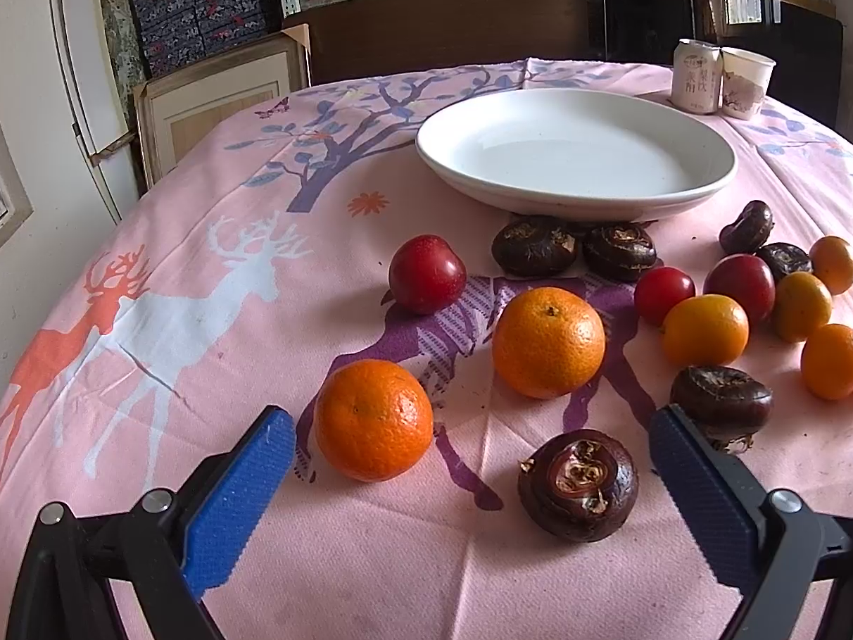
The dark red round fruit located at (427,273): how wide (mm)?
Probably around 37 millimetres.
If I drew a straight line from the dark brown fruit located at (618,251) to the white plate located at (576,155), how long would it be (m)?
The distance is about 0.153 metres.
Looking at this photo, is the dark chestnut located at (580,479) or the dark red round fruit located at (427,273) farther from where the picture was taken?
The dark red round fruit sits farther back.
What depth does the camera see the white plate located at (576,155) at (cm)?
The camera is 34.5 centimetres from the white plate located at (576,155).
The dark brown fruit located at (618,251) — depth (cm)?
Roughly 22.3 centimetres from the viewpoint.
